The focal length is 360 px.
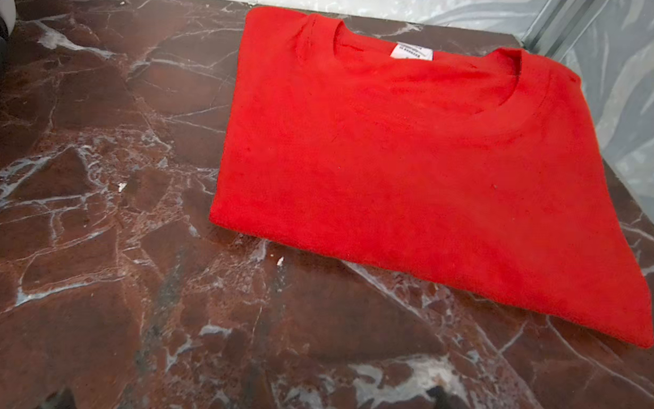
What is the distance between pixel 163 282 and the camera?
16.8 cm

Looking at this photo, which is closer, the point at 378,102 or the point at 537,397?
the point at 537,397

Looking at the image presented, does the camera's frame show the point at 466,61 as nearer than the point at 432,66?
No

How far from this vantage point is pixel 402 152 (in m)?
0.25

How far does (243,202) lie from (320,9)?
0.31 metres

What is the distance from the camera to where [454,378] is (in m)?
0.18

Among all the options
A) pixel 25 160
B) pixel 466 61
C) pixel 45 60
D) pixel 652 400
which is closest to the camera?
pixel 25 160

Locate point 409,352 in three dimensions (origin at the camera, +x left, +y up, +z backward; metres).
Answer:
(-0.037, -0.067, -0.186)

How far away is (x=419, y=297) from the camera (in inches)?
8.18

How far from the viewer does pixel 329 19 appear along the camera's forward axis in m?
0.32

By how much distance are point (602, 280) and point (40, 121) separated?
1.119 ft

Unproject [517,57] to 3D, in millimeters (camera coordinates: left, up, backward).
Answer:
(-151, 115, -341)

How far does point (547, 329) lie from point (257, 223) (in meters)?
0.16

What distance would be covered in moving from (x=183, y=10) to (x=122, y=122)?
0.16m

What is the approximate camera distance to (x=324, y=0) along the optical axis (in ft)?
1.35

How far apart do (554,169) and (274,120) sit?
0.19m

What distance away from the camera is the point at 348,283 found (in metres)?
0.20

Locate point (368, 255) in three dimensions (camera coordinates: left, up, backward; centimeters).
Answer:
(-2.0, -2.5, -20.1)

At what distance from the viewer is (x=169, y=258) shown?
0.18m

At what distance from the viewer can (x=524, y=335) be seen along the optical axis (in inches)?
8.34

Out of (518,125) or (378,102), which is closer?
(378,102)

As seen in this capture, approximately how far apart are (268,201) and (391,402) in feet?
0.35

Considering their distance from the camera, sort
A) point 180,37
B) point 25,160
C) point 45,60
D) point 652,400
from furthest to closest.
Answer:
point 180,37
point 45,60
point 652,400
point 25,160
